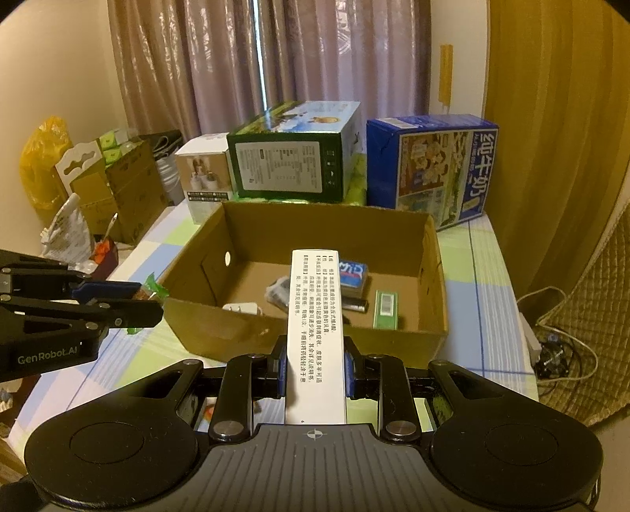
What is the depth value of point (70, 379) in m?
Close to 0.348m.

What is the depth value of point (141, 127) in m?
Close to 1.519m.

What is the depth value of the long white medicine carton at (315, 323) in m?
Close to 0.119m.

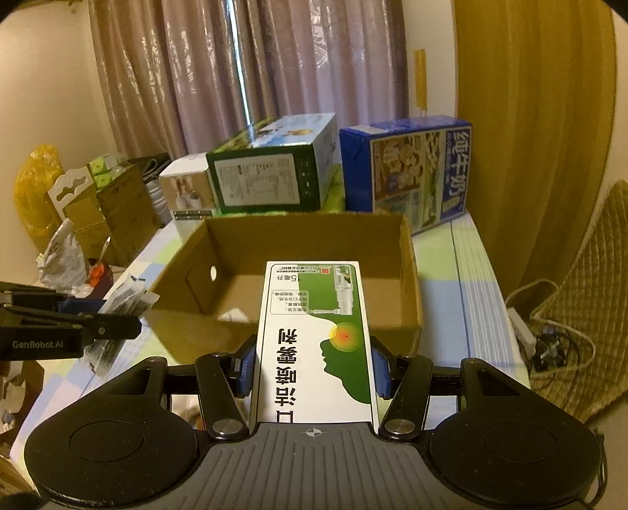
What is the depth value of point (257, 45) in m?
Close to 1.056m.

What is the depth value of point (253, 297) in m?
Close to 0.492m.

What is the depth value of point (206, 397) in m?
Close to 0.069m.

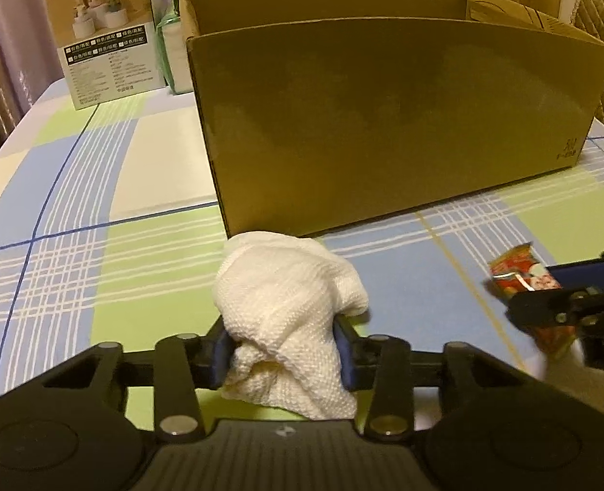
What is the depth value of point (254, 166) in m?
Close to 0.172m.

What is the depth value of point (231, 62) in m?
Close to 0.131m.

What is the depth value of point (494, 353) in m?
Close to 0.161m.

